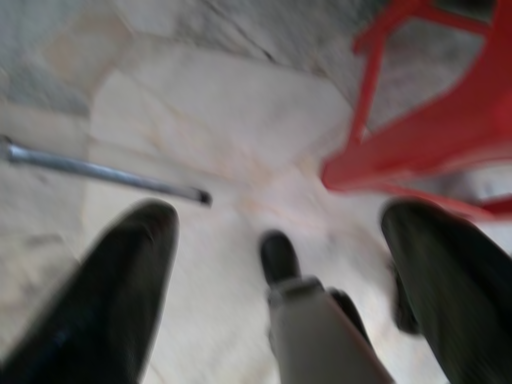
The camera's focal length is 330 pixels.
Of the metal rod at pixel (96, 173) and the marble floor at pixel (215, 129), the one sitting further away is the marble floor.
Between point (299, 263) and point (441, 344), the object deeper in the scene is point (299, 263).
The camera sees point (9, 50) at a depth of 64.3 cm.
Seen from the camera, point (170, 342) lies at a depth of 63.4 cm.
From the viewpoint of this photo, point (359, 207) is 65.5 cm away.
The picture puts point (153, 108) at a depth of 64.8 cm.
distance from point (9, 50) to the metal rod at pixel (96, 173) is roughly 40.5 cm
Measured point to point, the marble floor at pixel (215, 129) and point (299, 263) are 31.6 cm apart.
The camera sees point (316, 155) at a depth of 65.5 cm.
